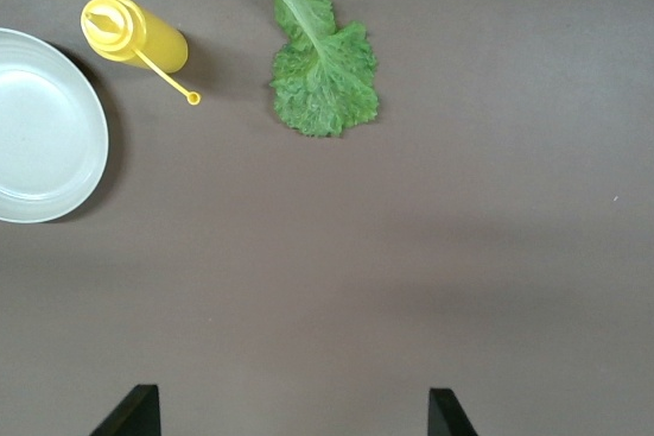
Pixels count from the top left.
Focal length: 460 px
To line the gripper up with the lettuce leaf, it should move 0.9 cm to the right and 18.9 cm up.
Along where the gripper points, the separation between its tips and the lettuce leaf is 33.1 cm.
